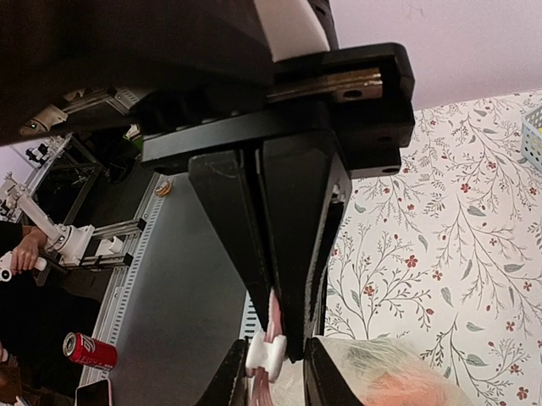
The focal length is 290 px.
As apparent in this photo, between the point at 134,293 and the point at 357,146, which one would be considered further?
the point at 134,293

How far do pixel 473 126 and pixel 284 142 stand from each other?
57.6 cm

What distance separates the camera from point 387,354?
12.55 inches

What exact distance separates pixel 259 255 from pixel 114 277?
0.756 metres

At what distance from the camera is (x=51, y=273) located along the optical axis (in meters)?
2.272

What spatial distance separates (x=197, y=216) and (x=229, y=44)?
66.1 cm

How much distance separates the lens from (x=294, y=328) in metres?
0.093

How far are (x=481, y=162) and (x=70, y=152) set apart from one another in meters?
3.843

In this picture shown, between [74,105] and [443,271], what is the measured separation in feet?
1.438

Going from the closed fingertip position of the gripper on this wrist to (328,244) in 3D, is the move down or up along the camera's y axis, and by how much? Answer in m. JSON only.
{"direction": "up", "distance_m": 0.035}

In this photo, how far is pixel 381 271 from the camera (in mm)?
403

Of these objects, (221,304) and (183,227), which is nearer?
(221,304)

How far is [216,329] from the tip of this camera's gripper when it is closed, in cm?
42.2

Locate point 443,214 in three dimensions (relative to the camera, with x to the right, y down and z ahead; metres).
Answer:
(0.274, 0.020, 0.406)

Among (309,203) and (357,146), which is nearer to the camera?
(309,203)

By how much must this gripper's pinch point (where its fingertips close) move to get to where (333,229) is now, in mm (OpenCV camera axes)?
(25, -40, 27)

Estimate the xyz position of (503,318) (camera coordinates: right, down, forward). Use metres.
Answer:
(0.304, 0.154, 0.273)

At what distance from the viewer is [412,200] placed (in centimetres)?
44.9

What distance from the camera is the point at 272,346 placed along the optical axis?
85 mm

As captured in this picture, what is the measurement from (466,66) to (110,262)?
3.355ft

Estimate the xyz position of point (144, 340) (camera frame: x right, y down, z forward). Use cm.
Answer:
(-26.7, 29.0, 51.7)

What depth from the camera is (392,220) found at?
444 millimetres

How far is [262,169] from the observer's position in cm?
8.4

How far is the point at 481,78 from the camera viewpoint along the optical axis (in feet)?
1.655

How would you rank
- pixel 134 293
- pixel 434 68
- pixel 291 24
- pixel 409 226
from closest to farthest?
1. pixel 291 24
2. pixel 409 226
3. pixel 434 68
4. pixel 134 293

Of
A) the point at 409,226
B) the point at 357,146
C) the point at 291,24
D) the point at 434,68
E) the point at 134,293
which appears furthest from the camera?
the point at 134,293

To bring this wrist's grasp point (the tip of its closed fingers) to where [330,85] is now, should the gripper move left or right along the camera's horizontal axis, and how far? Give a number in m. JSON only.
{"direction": "right", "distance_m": 0.017}
